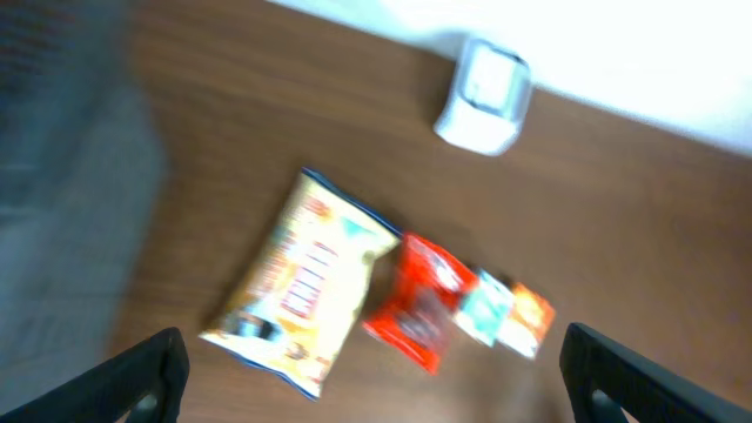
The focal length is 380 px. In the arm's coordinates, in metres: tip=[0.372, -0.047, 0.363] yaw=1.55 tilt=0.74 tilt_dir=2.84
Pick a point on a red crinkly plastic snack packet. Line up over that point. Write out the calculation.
Red crinkly plastic snack packet: at (411, 323)
Spot straight below the gripper: (298, 317)
Gap right in the image ≈ 0.127 m
Gap up in the image ≈ -0.006 m
Image right, in the arm's axes = (cos(yaw), sin(yaw)) = (cos(1.55), sin(1.55)) = (0.021, 1.000)
Image up, in the arm's axes = (-sin(yaw), cos(yaw)) = (-1.000, 0.021)
Move = gap right × image right + gap up × image up = 0.127 × (0.021, 1.000) + (-0.006) × (-1.000, 0.021) = (0.009, 0.127) m
Goal = tip + move = (0.372, -0.047) + (0.009, 0.127) = (0.381, 0.080) m
Distance to move = √(0.009² + 0.127²) = 0.127 m
Already lined up (within 0.02 m)? 0.127 ≥ 0.02, so no
